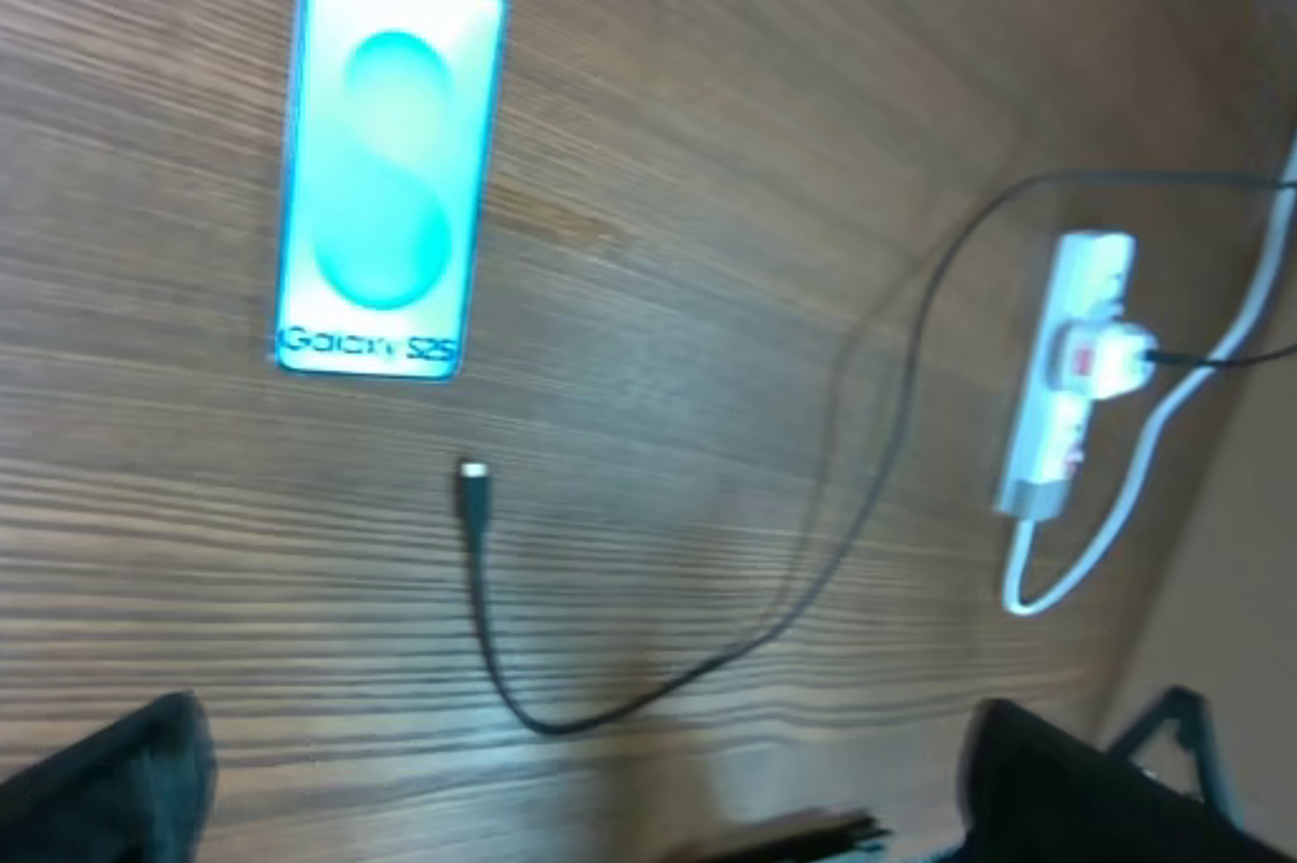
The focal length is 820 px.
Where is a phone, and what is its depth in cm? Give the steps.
Position in the image: (399, 51)
Endpoints: (284, 171), (483, 189)
Size in pixels = sqrt((483 - 284)^2 + (189 - 171)^2) = 200 px
Physical size ≈ 7.0 cm
Distance = focal length * physical size / size in pixels = 820 * 7.0 / 200 = 28.7 cm
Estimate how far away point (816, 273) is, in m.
0.43
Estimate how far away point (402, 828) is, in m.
0.39
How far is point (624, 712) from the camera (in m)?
0.44
